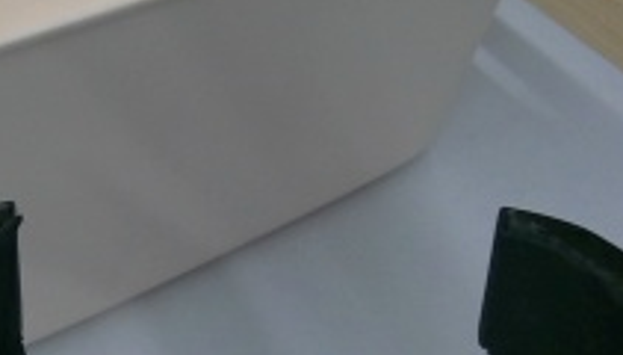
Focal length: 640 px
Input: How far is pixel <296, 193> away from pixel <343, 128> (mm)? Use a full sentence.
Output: Pixel <296, 193> and pixel <343, 128> sit about 35 millimeters from each other.
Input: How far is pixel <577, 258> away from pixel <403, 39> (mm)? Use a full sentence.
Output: Pixel <577, 258> and pixel <403, 39> sit about 142 millimeters from each other.
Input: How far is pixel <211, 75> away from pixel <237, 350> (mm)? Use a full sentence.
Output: Pixel <211, 75> and pixel <237, 350> sit about 118 millimeters from each other.
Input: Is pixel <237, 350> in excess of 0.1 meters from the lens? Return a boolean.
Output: true
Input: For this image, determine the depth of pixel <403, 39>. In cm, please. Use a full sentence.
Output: Pixel <403, 39> has a depth from the camera of 21.8 centimeters.
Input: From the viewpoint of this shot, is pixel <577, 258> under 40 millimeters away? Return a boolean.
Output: false
